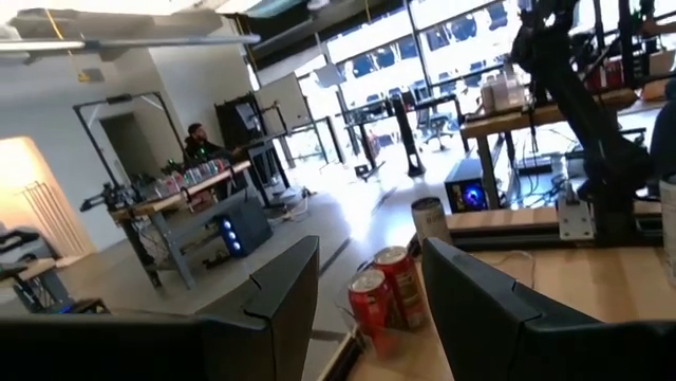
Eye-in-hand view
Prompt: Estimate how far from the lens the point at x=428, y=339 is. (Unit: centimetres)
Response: About 51.6 cm.

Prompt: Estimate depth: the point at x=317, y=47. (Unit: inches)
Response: About 197.0 in.

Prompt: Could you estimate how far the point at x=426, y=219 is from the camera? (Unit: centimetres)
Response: About 59.6 cm.

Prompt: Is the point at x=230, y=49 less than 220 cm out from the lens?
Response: No.

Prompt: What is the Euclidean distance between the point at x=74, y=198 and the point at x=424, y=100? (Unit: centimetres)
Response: About 474.2 cm.

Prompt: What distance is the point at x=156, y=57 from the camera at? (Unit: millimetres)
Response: About 4583 mm.

